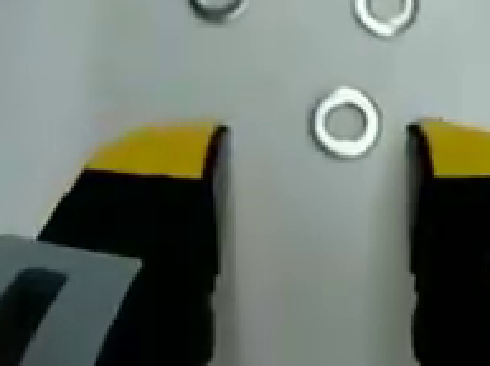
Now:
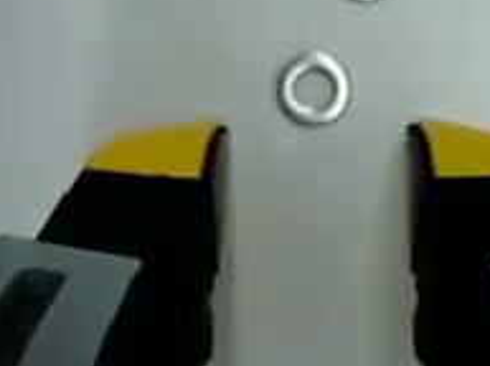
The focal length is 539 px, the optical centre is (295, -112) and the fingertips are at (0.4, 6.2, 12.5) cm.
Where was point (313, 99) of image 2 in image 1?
[345, 133]
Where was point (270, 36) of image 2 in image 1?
[298, 75]
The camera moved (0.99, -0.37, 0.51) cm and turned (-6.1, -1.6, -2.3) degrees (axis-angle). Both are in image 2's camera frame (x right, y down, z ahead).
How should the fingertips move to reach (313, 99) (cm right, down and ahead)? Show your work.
Match in image 1: (345, 133)
Lens distortion: large, but it has little effect on this depth
Without the rotation = (345, 133) rotated by (6.1, 1.6, 2.3) degrees = (349, 69)
Disparity in x = 349 − 313 = 36 px
Pixels from centre = 349 − 295 = 54 px
Depth = (focal length × move right − pixels from centre × move ahead) / disparity = (539 × 0.99 − 54 × 0.51) / 36 = (533.61 − 27.54) / 36 = 506.07 / 36 = 14.1 cm
Right of the camera ≈ 0.5 cm
Down from the camera ≈ 5.8 cm
Offset = (right, down, depth) − fingertips = (0.5, 5.8, 14.1) − (0.4, 6.2, 12.5) = (0.1, -0.4, 1.6) cm
Is that point where the fingertips would close? no
